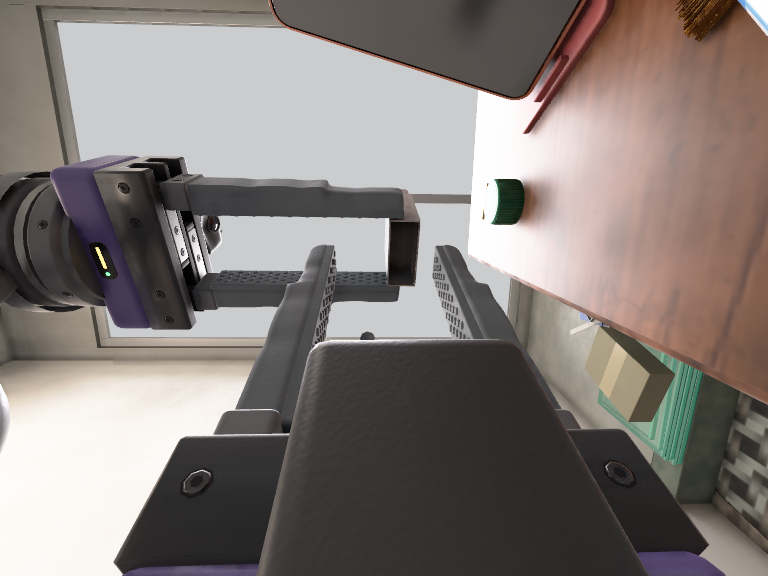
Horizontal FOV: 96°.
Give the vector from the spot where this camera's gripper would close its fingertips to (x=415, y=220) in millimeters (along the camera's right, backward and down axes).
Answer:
(15, 2, -19)

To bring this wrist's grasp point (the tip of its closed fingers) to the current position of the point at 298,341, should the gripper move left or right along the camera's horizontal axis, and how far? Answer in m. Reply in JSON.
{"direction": "left", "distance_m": 0.025}

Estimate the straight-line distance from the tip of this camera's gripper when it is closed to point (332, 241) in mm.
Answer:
1461

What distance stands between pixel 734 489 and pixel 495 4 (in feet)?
3.869

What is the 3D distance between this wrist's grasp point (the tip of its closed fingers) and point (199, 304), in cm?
10.3

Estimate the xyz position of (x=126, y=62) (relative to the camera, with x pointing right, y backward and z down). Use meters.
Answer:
(-1.048, -1.415, -0.918)

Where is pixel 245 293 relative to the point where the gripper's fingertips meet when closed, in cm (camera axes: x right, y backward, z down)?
(-7.4, -1.6, 1.6)

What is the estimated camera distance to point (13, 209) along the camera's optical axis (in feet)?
0.487

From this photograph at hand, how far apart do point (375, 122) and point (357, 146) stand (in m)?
0.125

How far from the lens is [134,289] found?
0.170 meters

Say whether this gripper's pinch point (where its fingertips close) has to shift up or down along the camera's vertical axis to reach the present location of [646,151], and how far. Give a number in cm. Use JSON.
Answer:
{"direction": "up", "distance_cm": 3.7}

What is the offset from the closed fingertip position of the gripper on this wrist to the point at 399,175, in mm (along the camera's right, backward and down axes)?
(68, -1372, -485)

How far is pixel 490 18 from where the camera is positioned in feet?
0.567

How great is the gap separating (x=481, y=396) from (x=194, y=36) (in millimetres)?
1872

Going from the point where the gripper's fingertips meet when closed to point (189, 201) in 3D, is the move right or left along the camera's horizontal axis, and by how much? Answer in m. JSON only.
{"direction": "left", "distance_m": 0.089}

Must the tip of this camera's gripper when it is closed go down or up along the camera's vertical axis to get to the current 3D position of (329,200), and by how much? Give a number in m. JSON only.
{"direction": "up", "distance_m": 0.027}

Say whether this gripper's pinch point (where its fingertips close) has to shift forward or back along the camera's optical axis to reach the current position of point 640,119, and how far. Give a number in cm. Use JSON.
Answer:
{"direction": "back", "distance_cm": 3.8}

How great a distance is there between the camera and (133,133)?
147.3 cm

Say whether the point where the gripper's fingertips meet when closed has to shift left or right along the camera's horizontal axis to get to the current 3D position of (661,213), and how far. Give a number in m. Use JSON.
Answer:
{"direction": "right", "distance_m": 0.096}

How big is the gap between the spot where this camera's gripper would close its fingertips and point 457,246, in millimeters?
1498
